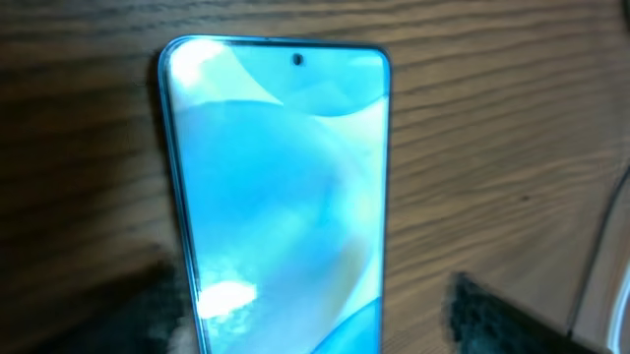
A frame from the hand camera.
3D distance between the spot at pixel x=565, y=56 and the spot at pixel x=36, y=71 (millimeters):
255
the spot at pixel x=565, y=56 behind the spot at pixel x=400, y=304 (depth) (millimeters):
33
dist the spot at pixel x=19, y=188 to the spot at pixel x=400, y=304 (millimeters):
156
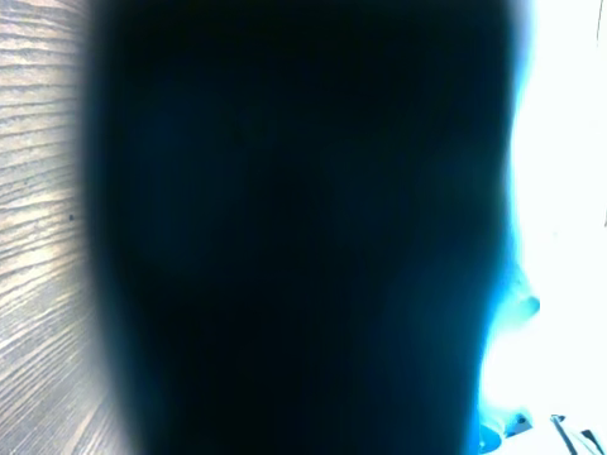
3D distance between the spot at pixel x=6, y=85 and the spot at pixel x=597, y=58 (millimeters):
995
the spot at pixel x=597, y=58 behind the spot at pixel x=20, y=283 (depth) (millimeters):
593
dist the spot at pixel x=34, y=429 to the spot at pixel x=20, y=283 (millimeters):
87
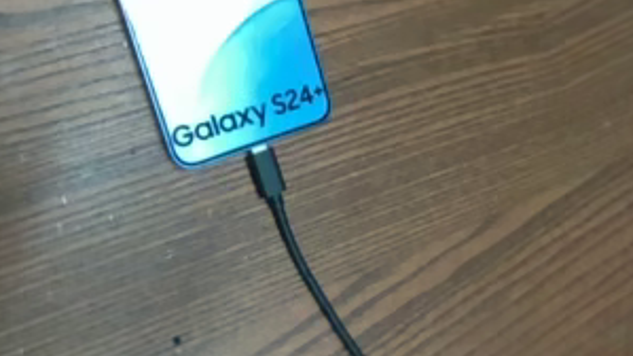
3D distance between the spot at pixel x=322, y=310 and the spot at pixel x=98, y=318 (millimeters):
101
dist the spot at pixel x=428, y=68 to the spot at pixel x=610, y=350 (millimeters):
198
